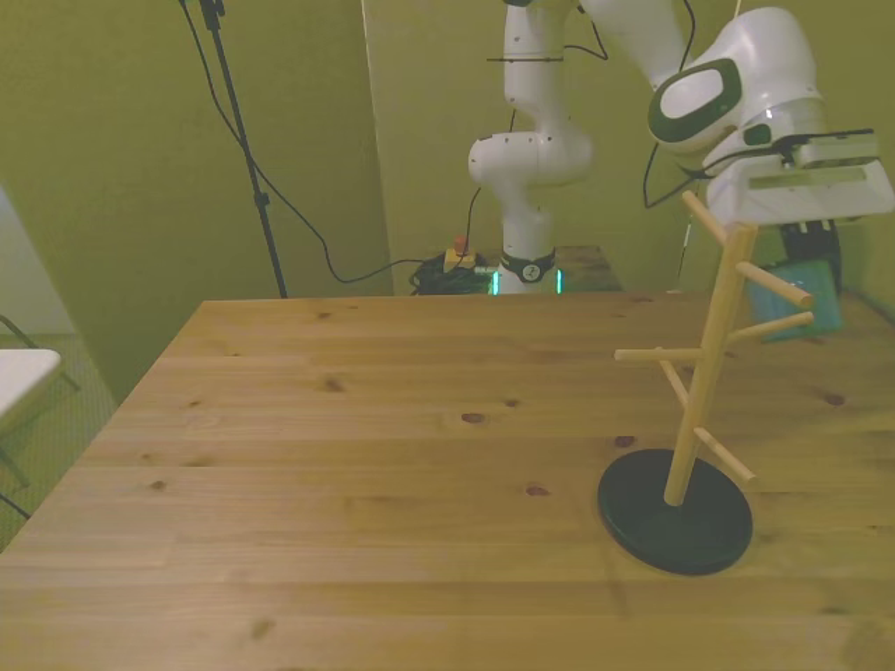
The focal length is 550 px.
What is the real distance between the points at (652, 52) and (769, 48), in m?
0.21
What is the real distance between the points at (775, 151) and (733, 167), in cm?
4.9
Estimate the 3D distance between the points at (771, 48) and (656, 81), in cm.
20.3
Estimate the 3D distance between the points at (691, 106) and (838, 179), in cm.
17.6
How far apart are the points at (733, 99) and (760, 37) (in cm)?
7.1
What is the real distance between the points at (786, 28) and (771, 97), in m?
0.08
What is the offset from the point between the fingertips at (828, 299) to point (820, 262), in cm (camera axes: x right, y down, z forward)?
-1.2, -4.0, -0.4
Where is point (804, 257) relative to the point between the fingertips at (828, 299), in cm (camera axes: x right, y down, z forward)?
-2.1, -4.6, 0.6
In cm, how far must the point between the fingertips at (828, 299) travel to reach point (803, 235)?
7.4
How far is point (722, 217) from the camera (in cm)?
59.3
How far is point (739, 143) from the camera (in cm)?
58.2
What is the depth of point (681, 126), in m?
0.65
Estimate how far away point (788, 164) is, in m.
0.60
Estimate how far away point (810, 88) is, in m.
0.59
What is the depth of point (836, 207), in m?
0.59
